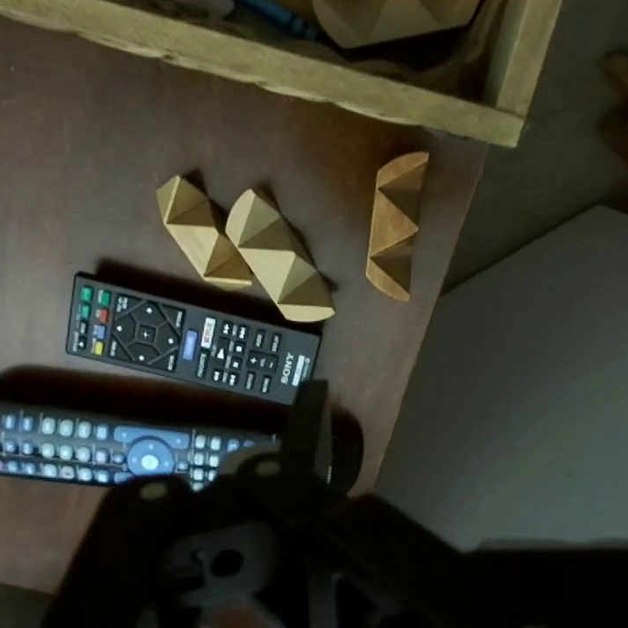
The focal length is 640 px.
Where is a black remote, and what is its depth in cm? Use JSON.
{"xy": [148, 333], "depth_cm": 33.8}
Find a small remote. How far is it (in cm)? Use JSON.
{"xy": [39, 441], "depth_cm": 35.1}
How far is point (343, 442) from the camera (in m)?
0.37
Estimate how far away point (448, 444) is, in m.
0.57
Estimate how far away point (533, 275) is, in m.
0.75
